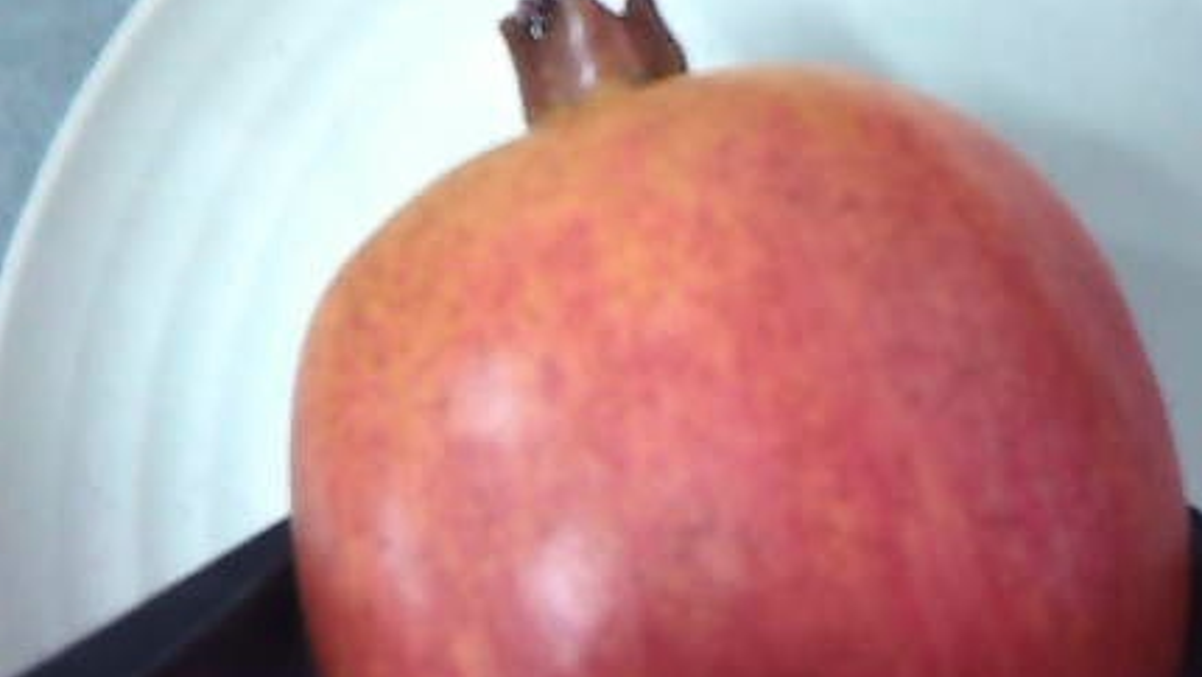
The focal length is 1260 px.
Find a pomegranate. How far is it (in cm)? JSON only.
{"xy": [742, 504], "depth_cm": 7.8}
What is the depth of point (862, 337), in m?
0.083
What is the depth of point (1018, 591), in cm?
8.1
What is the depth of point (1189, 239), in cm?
15.5
